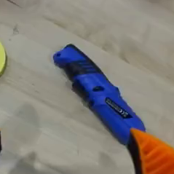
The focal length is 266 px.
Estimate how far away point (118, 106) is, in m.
0.42
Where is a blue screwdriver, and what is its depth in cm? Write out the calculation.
Location: (101, 95)
Edge pixels: (87, 103), (110, 82)
Size in pixels = √((110 − 87)² + (103 − 82)²) = 31 px
Physical size ≈ 5.0 cm
Distance from the camera = focal length × physical size / size in pixels = 266 × 5.0 / 31 = 42.9 cm
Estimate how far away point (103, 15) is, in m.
0.49
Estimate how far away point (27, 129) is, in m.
0.44
